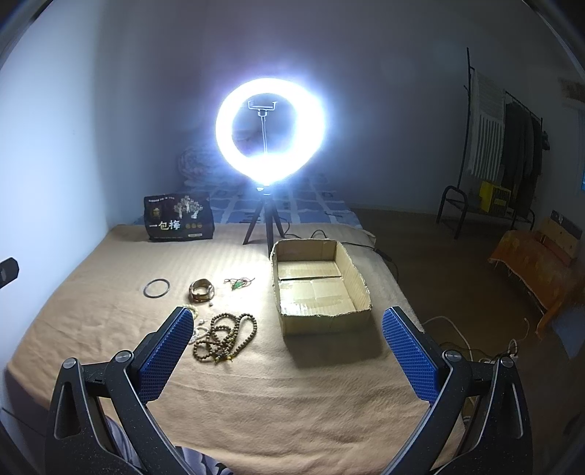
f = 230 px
- Point <361, 198> — depth, in centimeters?
- around 189.5 cm
- Point <287, 365> — depth, in centimeters?
- around 33.3 cm
- Point <200, 420> — depth, in centimeters?
- around 23.1 cm
- Point <347, 93> — depth, in centimeters?
- around 146.3 cm
- Point <278, 138> — depth, in centimeters?
- around 52.0 cm
